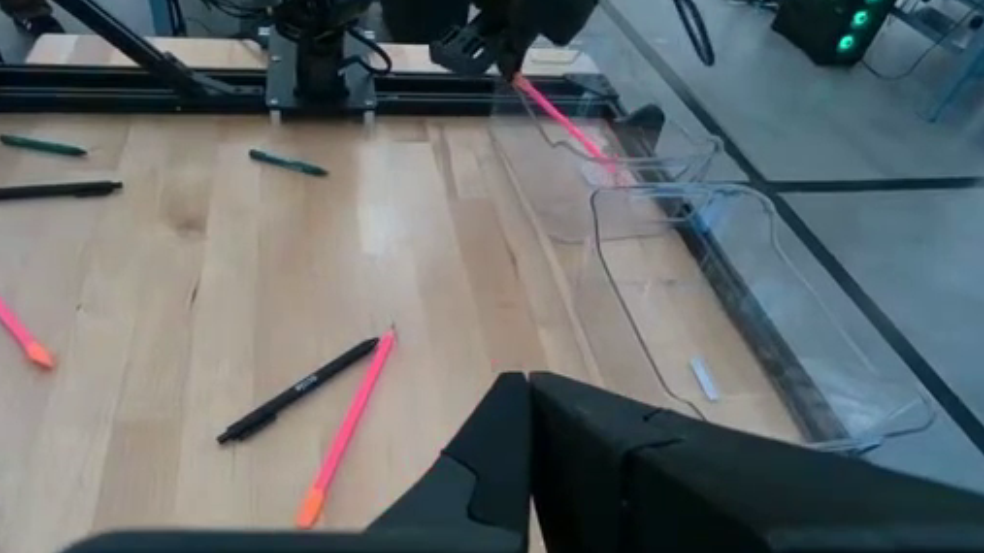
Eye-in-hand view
(1) need to line up on the pink pencil located at (311, 507), how much each way
(Unit: centimeters) Reply in plain English.
Solution: The offset is 11.1cm to the left and 21.9cm down.
(2) find the forward offset of the pink pencil located at (311, 507) from the fingertips along the tool axis
(Unit: centimeters) Reply in plain English.
Solution: That'd be 24.2cm.
